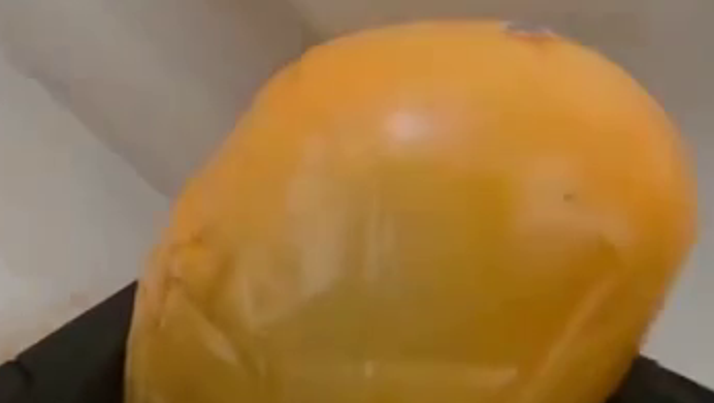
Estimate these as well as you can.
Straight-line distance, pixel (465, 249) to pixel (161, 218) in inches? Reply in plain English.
The distance is about 3.6 in.
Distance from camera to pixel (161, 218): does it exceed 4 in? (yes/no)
Yes.
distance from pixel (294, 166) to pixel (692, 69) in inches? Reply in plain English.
2.9 in or so.
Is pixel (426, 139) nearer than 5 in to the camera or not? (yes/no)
Yes.
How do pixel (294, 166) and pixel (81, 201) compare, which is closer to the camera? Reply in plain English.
Pixel (294, 166).
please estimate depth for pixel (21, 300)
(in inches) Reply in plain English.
About 6.3 in from the camera.
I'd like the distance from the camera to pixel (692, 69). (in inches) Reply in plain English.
4.4 in from the camera.
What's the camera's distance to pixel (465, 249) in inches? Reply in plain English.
Pixel (465, 249) sits about 2.6 in away.
